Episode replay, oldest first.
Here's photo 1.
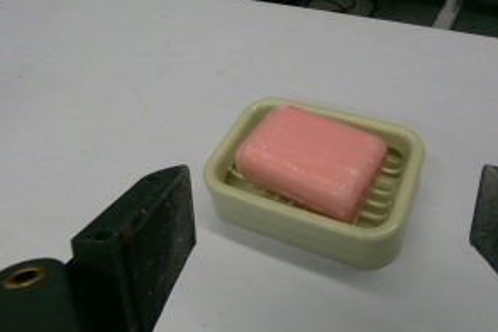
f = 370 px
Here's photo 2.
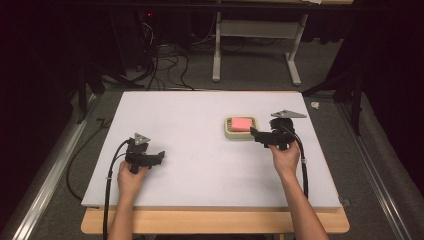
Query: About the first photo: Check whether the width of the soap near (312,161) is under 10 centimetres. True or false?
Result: True.
